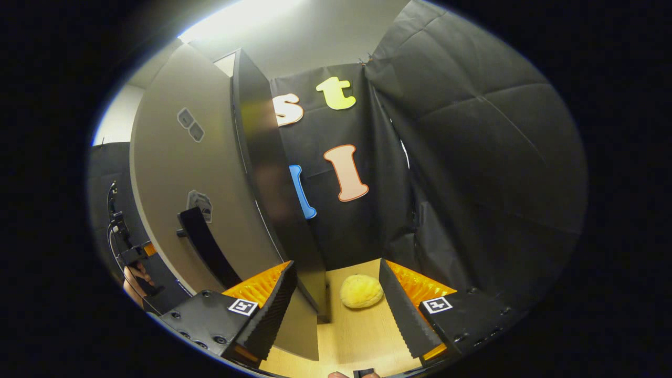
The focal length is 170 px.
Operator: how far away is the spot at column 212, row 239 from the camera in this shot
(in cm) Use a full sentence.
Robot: The camera sees the spot at column 212, row 239 at a depth of 13.2 cm.
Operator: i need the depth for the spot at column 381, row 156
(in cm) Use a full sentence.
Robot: By my estimate, the spot at column 381, row 156 is 85.4 cm from the camera.
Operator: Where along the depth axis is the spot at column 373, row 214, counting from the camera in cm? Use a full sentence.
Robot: The distance between the lens and the spot at column 373, row 214 is 89.9 cm.
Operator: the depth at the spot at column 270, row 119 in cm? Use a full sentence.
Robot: The image puts the spot at column 270, row 119 at a depth of 50.2 cm.
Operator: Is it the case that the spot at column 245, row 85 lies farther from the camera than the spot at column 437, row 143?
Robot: No.
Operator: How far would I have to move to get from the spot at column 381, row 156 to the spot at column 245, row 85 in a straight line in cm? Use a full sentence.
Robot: The distance separating the spot at column 381, row 156 and the spot at column 245, row 85 is roughly 73.4 cm.
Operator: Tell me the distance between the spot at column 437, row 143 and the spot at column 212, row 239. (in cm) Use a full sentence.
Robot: The spot at column 437, row 143 and the spot at column 212, row 239 are 71.9 cm apart.
